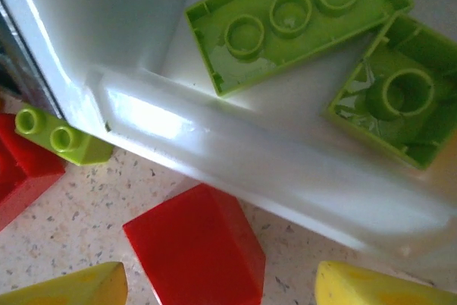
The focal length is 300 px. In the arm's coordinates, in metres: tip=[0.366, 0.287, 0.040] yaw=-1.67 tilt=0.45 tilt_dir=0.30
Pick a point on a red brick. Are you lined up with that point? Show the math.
Red brick: at (195, 255)
Spot straight below the gripper: (220, 276)
Offset right in the image ≈ -0.008 m
Offset up in the image ≈ 0.007 m
Image right, in the arm's axes = (cos(yaw), sin(yaw)) = (cos(-1.67), sin(-1.67)) = (-0.099, -0.995)
Image up, in the arm's axes = (-sin(yaw), cos(yaw)) = (0.995, -0.099)
Move = offset right × image right + offset up × image up = -0.008 × (-0.099, -0.995) + 0.007 × (0.995, -0.099) = (0.008, 0.007) m
Target = tip + move = (0.366, 0.287) + (0.008, 0.007) = (0.374, 0.294) m
Length of the move = √(0.008² + 0.007²) = 0.011 m
Lined up (within 0.02 m)? 0.011 < 0.02, so yes
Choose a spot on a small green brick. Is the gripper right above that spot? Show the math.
Small green brick: at (64, 136)
Spot straight below the gripper: (220, 276)
Offset right in the image ≈ -0.060 m
Offset up in the image ≈ 0.045 m
Image right, in the arm's axes = (cos(yaw), sin(yaw)) = (cos(-1.67), sin(-1.67)) = (-0.099, -0.995)
Image up, in the arm's axes = (-sin(yaw), cos(yaw)) = (0.995, -0.099)
Move = offset right × image right + offset up × image up = -0.060 × (-0.099, -0.995) + 0.045 × (0.995, -0.099) = (0.051, 0.055) m
Target = tip + move = (0.366, 0.287) + (0.051, 0.055) = (0.417, 0.342) m
Length of the move = √(0.051² + 0.055²) = 0.075 m
Lined up (within 0.02 m)? 0.075 ≥ 0.02, so no
